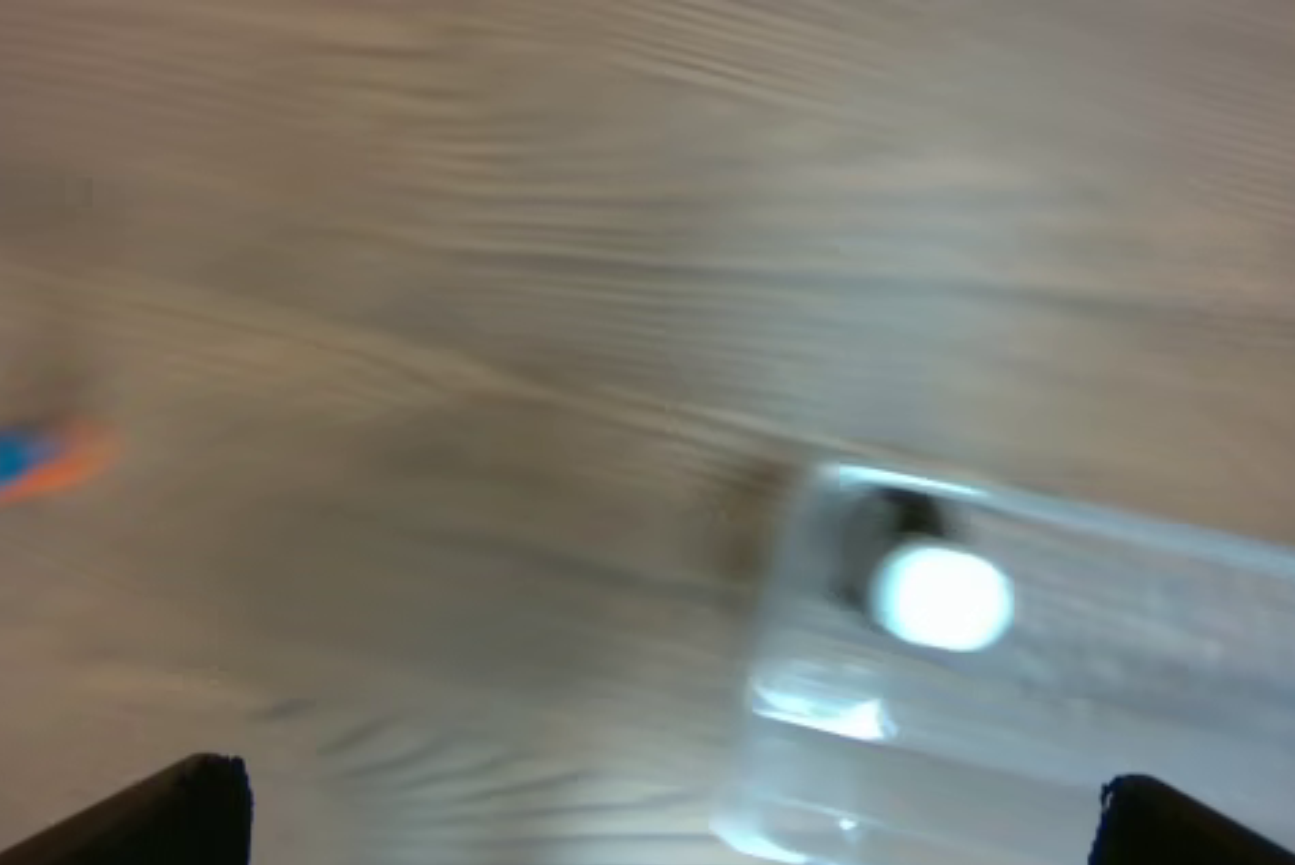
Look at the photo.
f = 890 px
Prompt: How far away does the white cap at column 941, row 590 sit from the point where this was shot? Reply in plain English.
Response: It's about 25.3 cm away.

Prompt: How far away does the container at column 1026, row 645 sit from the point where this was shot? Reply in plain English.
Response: It's about 37.2 cm away.

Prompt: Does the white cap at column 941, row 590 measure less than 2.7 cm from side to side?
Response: no

